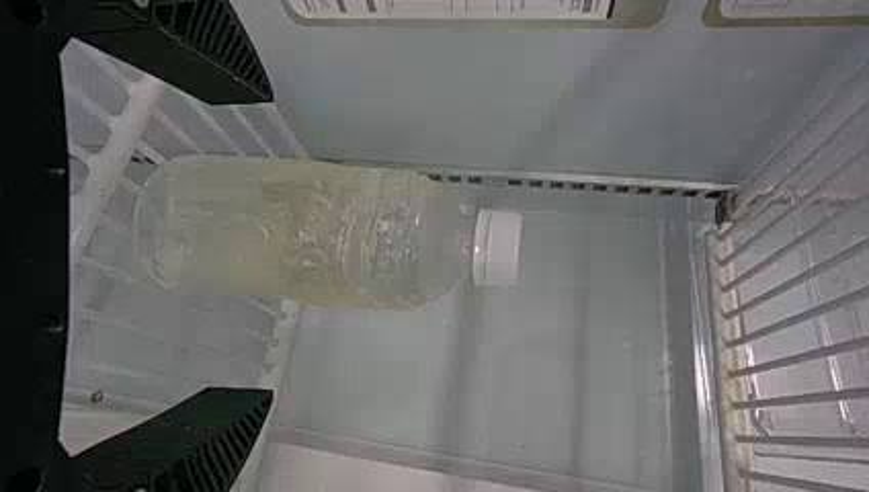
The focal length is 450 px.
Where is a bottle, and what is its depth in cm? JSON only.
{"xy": [326, 234], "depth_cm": 16.4}
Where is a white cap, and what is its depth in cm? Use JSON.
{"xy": [499, 224], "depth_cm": 16.9}
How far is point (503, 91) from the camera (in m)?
0.233
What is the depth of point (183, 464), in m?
0.123
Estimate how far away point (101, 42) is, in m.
0.122
